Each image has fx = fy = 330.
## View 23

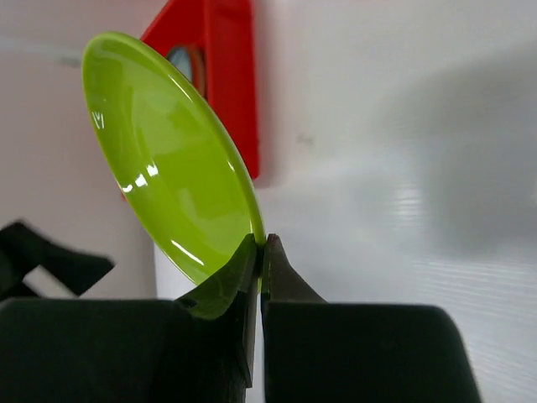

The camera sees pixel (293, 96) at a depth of thirty-nine centimetres.
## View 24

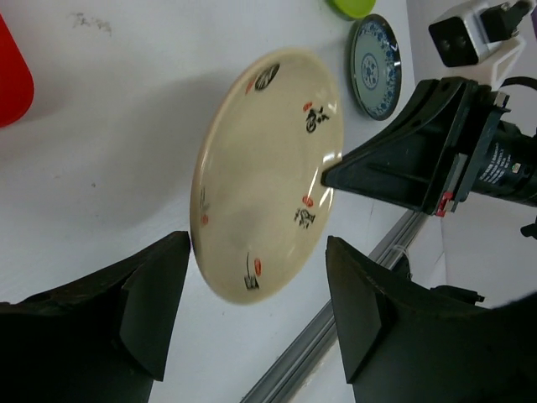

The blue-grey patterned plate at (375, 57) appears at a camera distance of fifty centimetres.
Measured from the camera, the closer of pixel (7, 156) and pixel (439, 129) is pixel (7, 156).
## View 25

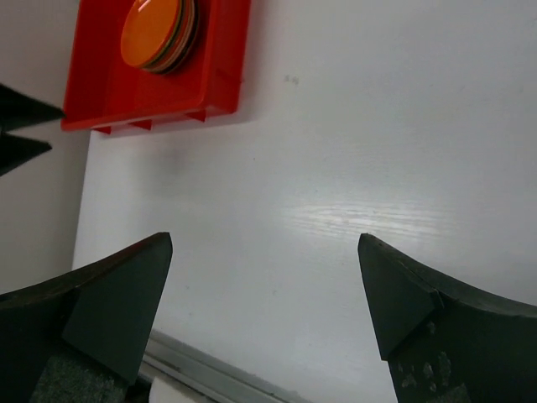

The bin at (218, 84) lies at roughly forty-four centimetres from the camera.
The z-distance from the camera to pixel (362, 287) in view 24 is nine centimetres.
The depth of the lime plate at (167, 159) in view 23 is nineteen centimetres.
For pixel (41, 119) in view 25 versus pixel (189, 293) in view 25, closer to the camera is pixel (41, 119) in view 25.
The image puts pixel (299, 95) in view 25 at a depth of forty-two centimetres.
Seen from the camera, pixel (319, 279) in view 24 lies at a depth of forty-five centimetres.
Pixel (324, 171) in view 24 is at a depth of twenty-five centimetres.
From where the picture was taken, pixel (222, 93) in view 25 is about forty-five centimetres away.
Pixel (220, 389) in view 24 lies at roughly thirty-four centimetres from the camera.
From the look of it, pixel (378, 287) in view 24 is nine centimetres from the camera.
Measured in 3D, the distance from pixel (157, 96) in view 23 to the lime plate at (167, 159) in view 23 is four centimetres.
